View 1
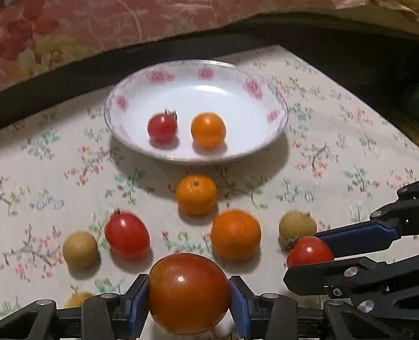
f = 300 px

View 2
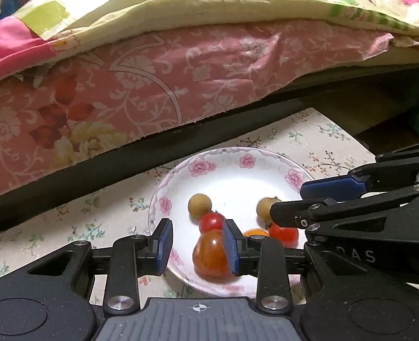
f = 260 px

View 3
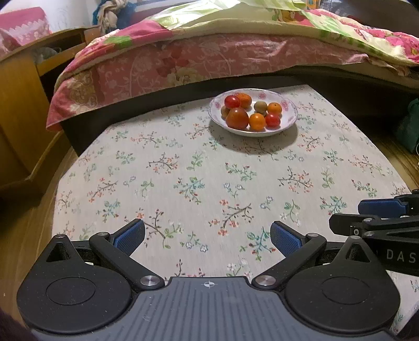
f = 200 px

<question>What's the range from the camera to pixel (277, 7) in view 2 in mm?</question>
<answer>Around 314mm</answer>
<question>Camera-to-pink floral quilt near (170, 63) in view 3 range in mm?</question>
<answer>Around 401mm</answer>
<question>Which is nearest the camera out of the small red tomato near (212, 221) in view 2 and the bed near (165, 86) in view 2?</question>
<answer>The small red tomato</answer>
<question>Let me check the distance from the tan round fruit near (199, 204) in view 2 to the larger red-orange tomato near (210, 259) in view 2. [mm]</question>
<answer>Around 71mm</answer>
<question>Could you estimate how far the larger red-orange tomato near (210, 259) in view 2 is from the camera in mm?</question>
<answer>Around 209mm</answer>
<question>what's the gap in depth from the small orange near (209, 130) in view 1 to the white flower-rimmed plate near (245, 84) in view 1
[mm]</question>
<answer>Around 77mm</answer>
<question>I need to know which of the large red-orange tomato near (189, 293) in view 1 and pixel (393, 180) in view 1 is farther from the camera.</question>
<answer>Pixel (393, 180) in view 1</answer>
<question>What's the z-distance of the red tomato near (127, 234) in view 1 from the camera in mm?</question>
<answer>Around 193mm</answer>
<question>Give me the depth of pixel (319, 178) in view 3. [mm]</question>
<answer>Around 280mm</answer>
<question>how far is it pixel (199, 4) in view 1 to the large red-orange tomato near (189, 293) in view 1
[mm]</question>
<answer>Around 372mm</answer>
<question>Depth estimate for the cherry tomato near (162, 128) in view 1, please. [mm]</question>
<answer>Around 273mm</answer>
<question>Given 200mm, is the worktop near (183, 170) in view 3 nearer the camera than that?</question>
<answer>No</answer>
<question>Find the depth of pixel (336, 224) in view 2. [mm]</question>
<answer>Around 108mm</answer>
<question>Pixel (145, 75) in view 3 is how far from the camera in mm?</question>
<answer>Around 406mm</answer>
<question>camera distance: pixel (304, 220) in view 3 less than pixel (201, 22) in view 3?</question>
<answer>Yes</answer>
